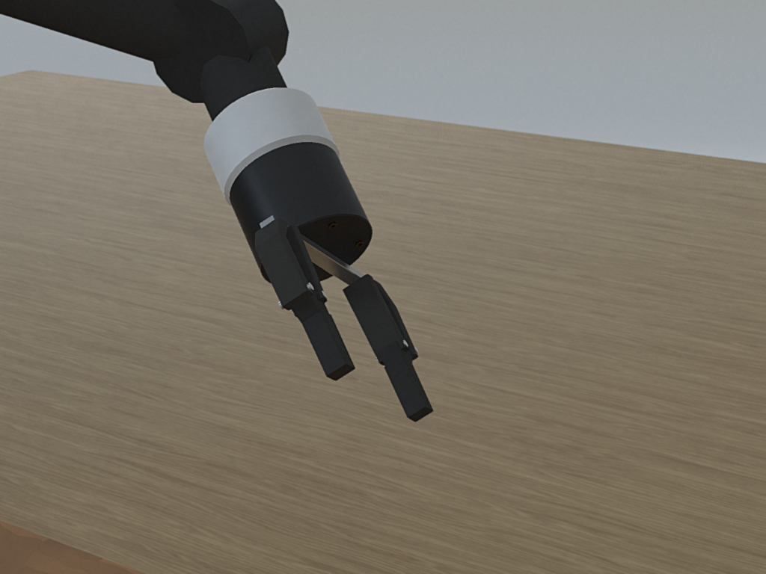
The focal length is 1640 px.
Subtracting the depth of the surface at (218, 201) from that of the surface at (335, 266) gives -419 cm.
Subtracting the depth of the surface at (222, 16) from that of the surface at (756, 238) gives 359 cm.
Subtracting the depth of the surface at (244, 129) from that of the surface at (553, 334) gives 293 cm.
